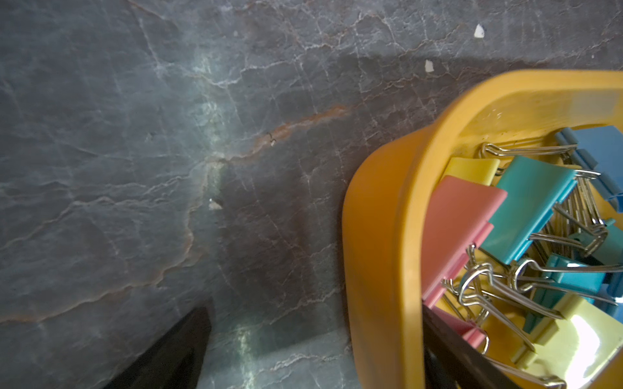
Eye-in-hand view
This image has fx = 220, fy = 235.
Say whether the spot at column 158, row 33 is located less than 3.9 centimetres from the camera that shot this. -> No
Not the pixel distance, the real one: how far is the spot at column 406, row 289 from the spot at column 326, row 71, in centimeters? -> ~10.6 centimetres
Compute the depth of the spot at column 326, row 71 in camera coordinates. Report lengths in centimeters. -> ~11.7 centimetres
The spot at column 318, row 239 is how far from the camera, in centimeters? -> ~12.0 centimetres
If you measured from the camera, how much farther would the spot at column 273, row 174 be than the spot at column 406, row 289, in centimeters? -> ~5.5 centimetres
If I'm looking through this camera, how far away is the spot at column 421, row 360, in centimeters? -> ~6.1 centimetres
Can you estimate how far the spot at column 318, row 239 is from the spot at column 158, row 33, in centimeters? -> ~11.7 centimetres
